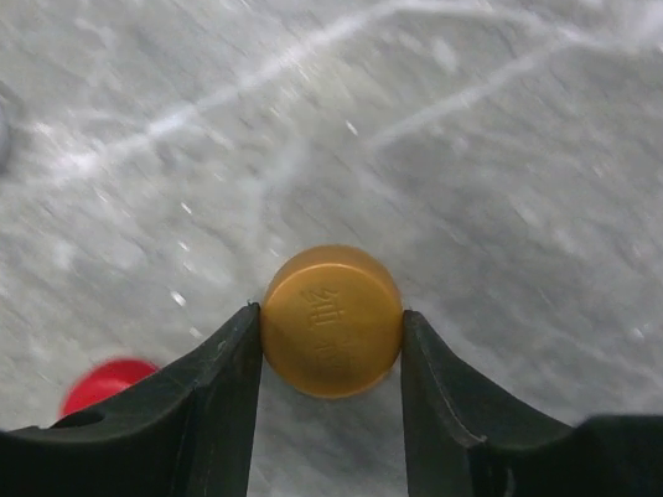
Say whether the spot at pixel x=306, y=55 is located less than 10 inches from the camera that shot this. yes
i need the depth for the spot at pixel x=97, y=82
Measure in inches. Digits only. 5.7
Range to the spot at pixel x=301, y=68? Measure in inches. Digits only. 5.6
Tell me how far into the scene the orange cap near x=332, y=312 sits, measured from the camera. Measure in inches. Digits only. 5.3
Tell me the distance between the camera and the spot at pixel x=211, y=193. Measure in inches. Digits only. 5.9
